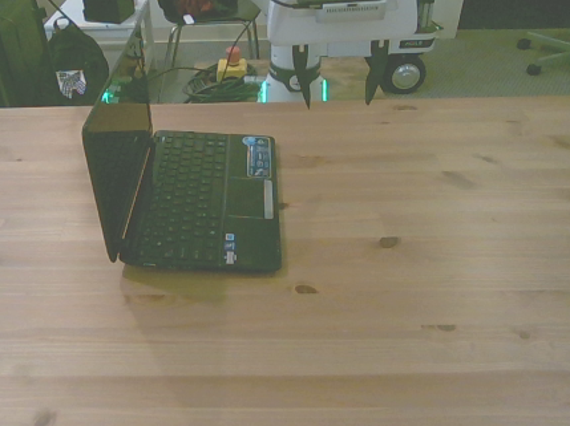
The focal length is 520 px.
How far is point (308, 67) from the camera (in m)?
0.730
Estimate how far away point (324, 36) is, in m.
0.703
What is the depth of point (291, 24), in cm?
69.7
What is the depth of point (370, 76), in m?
0.737
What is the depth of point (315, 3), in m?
0.686
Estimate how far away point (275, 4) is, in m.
0.680
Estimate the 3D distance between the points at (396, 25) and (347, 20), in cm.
6.6
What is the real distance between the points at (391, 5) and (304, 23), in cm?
11.4
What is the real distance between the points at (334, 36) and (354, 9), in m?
0.042
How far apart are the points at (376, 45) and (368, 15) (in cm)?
4.7
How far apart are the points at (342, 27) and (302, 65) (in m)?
0.075
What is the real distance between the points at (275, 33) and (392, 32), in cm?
15.7
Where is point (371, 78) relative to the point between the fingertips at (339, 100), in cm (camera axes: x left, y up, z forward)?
-3.9, 2.8, -2.7
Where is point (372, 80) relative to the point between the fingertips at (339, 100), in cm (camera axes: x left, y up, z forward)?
-4.1, 2.6, -2.6
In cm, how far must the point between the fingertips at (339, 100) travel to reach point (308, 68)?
7.3
